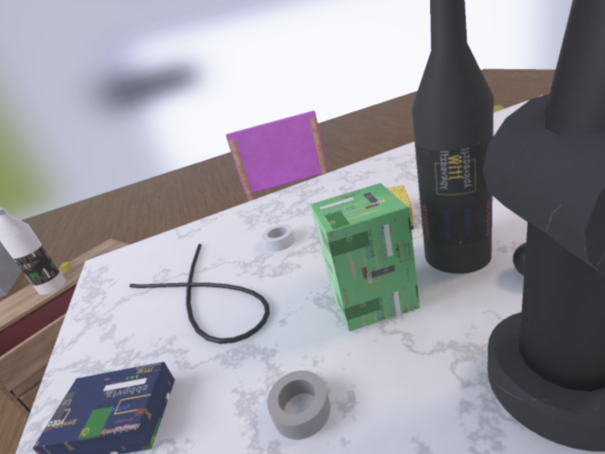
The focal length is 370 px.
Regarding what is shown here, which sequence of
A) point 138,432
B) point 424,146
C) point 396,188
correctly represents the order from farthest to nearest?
point 396,188
point 424,146
point 138,432

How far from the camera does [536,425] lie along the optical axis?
250 mm

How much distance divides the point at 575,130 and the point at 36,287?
152.1cm

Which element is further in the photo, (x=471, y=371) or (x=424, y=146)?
(x=424, y=146)

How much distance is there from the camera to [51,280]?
1266 millimetres

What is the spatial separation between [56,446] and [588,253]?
16.08 inches

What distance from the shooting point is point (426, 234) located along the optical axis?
42.2cm

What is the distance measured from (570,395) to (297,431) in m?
0.194

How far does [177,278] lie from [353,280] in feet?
1.026

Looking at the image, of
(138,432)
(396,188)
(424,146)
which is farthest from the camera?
(396,188)

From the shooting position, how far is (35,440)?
0.355m

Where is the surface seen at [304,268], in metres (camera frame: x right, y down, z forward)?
(0.002, 0.057, 0.497)

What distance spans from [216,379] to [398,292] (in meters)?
0.202

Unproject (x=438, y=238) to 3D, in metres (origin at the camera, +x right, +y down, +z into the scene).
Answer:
(0.153, 0.012, 0.406)

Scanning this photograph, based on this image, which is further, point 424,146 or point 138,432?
point 424,146

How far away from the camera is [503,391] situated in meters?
0.266

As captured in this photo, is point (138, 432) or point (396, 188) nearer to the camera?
point (138, 432)

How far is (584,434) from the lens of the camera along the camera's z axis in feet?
0.758

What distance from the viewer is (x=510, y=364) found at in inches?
10.60

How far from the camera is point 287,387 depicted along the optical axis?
32.2cm

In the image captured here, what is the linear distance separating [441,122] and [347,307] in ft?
0.651

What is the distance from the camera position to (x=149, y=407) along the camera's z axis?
327mm

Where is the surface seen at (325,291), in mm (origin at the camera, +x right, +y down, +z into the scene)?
(28, 79, 445)
